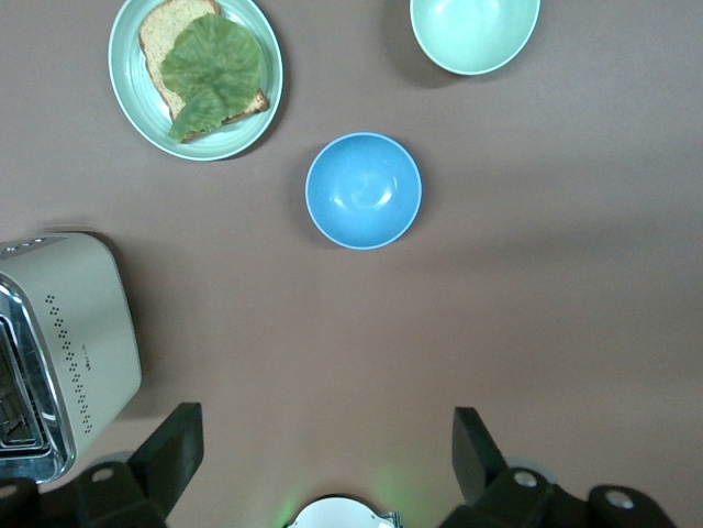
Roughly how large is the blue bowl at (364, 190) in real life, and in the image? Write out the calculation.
Physical span ≈ 13.7 cm
Opposite edges: (304, 191), (422, 191)
Span in pixels = 422 - 304 = 118 px
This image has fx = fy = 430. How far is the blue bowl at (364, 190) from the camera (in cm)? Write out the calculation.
Depth = focal length * physical span / span in pixels = 430 * 13.7 / 118 = 49.9 cm
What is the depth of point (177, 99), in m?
0.496
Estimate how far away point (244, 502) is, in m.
0.695
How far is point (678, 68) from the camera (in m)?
0.507
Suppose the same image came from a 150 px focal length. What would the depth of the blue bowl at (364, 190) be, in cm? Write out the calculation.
Depth = focal length * physical span / span in pixels = 150 * 13.7 / 118 = 17.4 cm
